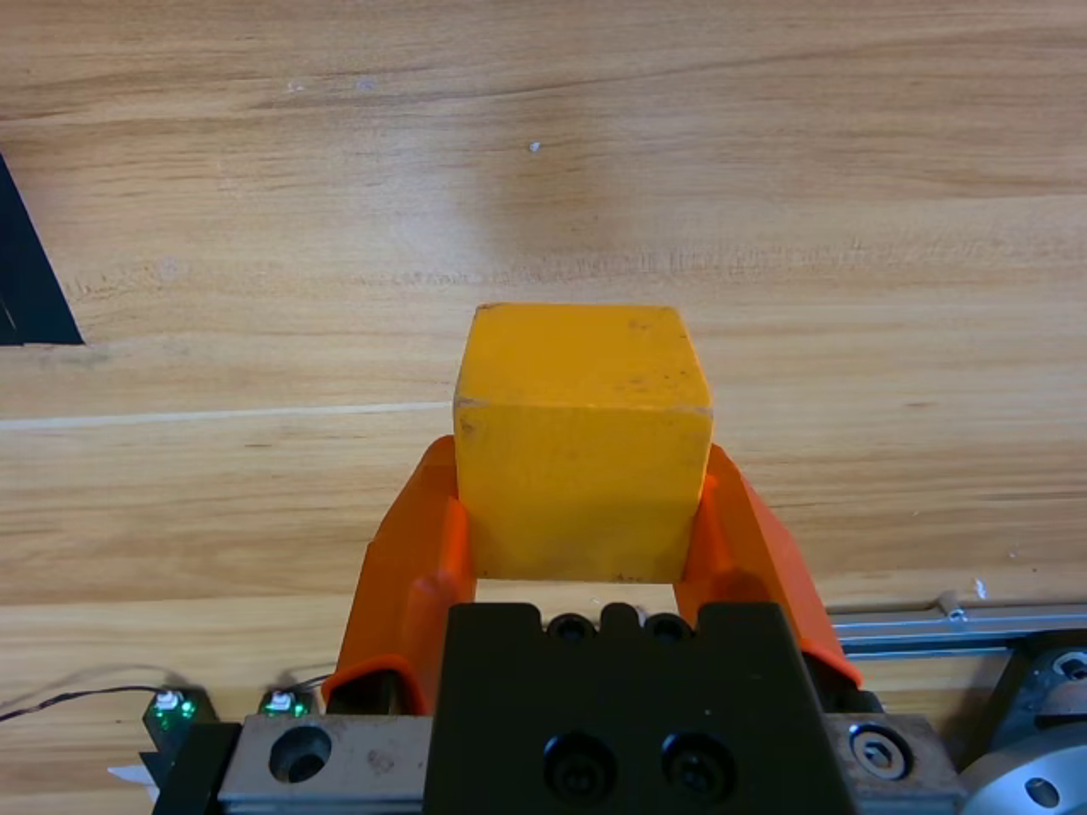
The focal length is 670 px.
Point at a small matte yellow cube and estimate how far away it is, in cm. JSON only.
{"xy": [583, 408], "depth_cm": 10.8}
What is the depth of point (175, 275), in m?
0.206
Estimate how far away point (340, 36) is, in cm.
17.2
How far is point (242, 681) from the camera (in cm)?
31.1
